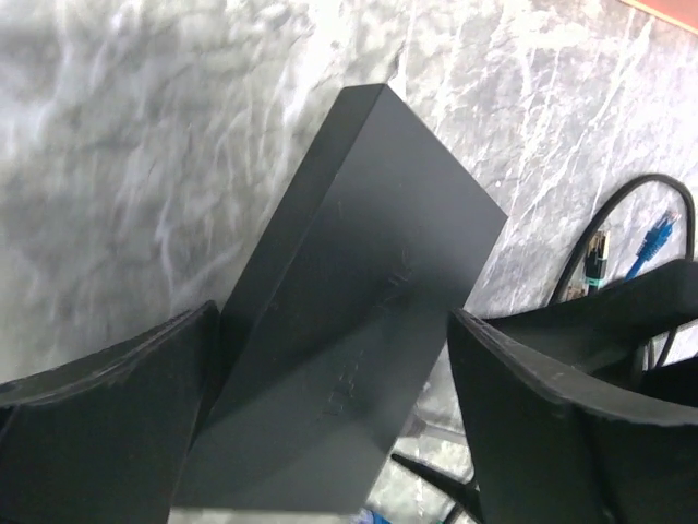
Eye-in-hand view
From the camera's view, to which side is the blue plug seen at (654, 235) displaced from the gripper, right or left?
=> right
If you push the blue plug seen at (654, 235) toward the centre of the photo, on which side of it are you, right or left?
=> right
